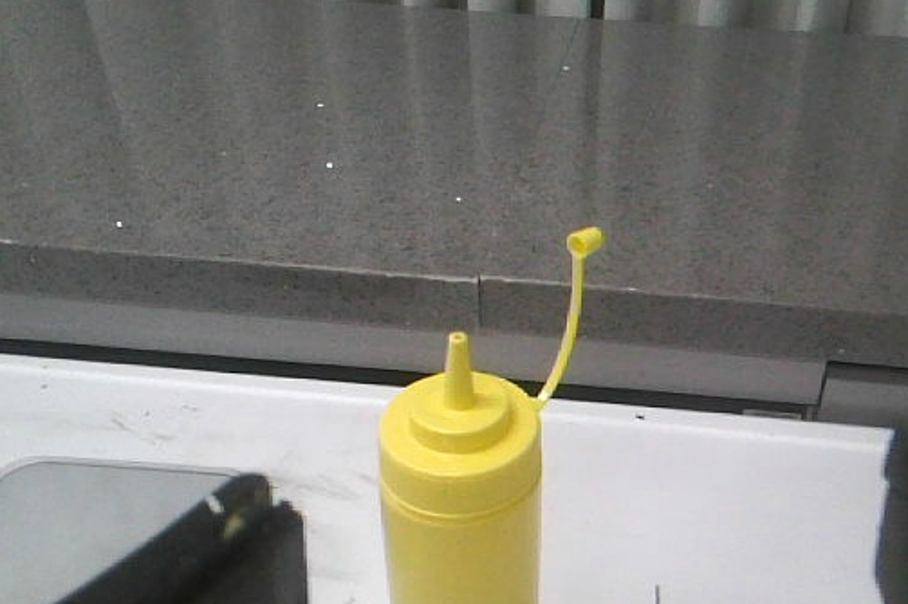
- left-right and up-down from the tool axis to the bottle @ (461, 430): left 4 cm, then down 9 cm
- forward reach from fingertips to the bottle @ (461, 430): 18 cm
